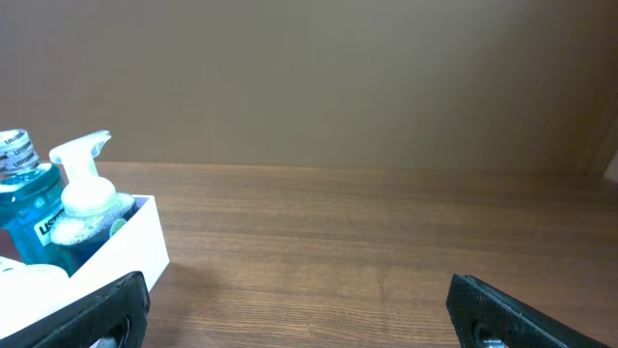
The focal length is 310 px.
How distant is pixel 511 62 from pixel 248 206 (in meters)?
0.503

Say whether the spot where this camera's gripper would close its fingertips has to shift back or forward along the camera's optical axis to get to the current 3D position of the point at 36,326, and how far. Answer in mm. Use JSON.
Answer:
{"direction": "back", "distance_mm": 34}

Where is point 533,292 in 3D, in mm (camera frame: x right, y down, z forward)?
(247, 129, 336)

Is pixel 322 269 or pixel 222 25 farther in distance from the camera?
pixel 222 25

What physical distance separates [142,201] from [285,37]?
1.161 feet

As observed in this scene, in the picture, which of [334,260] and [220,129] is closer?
[334,260]

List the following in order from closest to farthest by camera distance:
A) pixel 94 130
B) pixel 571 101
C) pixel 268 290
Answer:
pixel 268 290
pixel 571 101
pixel 94 130

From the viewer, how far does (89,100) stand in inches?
23.69

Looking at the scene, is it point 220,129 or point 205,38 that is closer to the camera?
point 205,38

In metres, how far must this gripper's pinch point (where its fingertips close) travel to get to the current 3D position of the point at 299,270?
0.284

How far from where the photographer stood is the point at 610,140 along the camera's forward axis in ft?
1.895

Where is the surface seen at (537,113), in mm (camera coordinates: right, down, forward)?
(421, -108, 564)

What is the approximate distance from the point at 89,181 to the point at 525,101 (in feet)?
2.180

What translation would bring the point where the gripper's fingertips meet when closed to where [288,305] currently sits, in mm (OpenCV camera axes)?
(-18, 101, 226)

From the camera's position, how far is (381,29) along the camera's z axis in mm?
516

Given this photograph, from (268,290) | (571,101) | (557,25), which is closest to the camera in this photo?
(268,290)

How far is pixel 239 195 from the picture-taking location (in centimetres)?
52.6

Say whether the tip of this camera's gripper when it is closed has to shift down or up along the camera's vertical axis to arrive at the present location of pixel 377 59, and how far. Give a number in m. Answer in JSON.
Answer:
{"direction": "up", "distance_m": 0.230}

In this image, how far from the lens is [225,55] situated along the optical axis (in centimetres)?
54.9

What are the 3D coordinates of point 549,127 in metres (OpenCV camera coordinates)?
(0.452, -0.085, 0.574)

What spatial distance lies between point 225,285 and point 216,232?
4.05 inches

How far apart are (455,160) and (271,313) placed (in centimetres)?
47.7

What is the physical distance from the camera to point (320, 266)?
1.223 ft

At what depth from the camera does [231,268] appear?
0.371 m

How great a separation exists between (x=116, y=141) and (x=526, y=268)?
727 millimetres

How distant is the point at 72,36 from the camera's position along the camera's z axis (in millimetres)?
549

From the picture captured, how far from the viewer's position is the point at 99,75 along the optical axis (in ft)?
1.899
